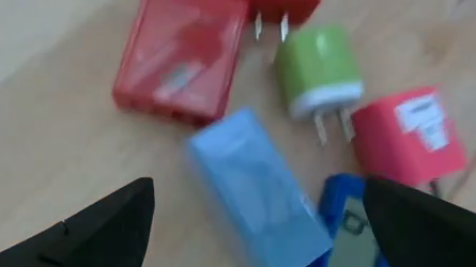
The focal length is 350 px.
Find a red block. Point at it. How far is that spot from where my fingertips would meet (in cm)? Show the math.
Where the fingertips would meet: pixel (257, 187), depth ≈ 11.0 cm
Red block: pixel (173, 80), depth ≈ 13.5 cm
Ahead = object depth - fingertip depth = 13.5 - 11.0 = 2.5 cm
Right of the fingertips ≈ -3.0 cm
Down from the fingertips ≈ -3.7 cm
Distance = sqrt(ahead^2 + right^2 + down^2) = sqrt(2.5^2 + (-3.0)^2 + (-3.7)^2) = 5.4 cm
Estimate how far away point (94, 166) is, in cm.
15.2
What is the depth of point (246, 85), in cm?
17.5
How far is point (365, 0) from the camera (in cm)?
20.1
